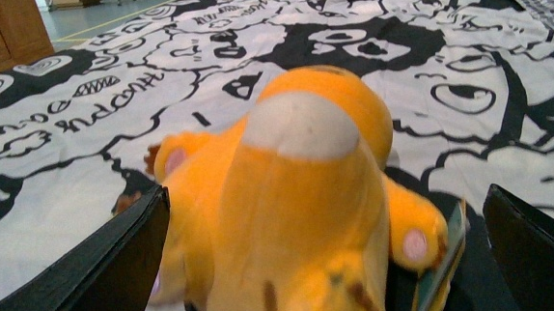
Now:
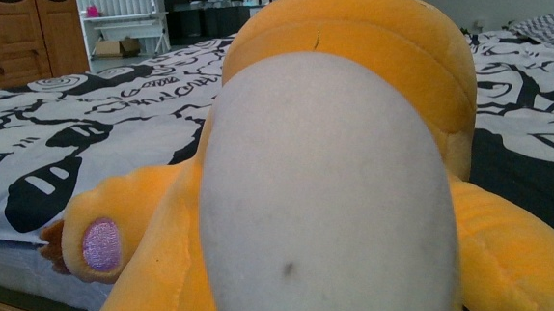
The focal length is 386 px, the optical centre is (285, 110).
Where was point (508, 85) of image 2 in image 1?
[491, 94]
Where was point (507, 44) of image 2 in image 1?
[489, 12]
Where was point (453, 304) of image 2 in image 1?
on the gripper
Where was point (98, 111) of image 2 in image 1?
[13, 152]
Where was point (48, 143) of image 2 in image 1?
out of view
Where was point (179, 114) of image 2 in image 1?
[107, 154]
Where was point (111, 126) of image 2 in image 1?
[21, 184]
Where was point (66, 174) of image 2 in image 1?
out of view
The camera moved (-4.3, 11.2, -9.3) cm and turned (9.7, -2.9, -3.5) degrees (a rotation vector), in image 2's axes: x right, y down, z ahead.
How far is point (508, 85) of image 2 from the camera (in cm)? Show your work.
Same point in image 1: (491, 94)
Lens distortion: small
Without the rotation = (491, 94) rotated by (-9.7, 2.9, 3.5) degrees = (518, 174)
Parallax in y = 174 − 85 = 89 px
Pixels from centre = 174 − 110 = 64 px
Depth = (focal length × move down − pixels from centre × move ahead) ÷ parallax = (386 × 11.2 − 64 × (-9.3)) ÷ 89 = (4323.2 − (-595.2)) ÷ 89 = 4918.4 ÷ 89 = 55.3 cm
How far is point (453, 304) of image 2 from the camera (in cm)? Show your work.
Same point in image 1: it moves with the camera, so can't triangulate
Estimated depth ≈ 8.2 cm
